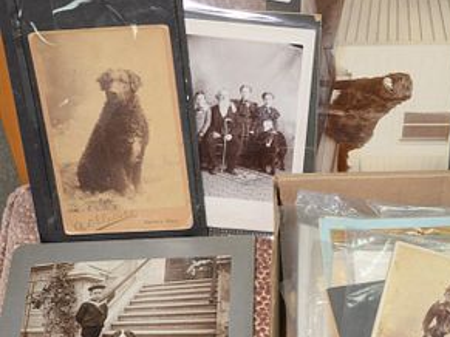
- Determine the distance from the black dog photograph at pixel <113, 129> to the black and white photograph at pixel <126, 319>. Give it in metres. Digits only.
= 0.154
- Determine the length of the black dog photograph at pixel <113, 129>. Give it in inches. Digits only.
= 6.5
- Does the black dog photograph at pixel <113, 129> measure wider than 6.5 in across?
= no
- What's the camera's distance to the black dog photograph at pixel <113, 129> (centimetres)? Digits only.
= 92.2
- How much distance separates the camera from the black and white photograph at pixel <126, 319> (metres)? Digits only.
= 0.917
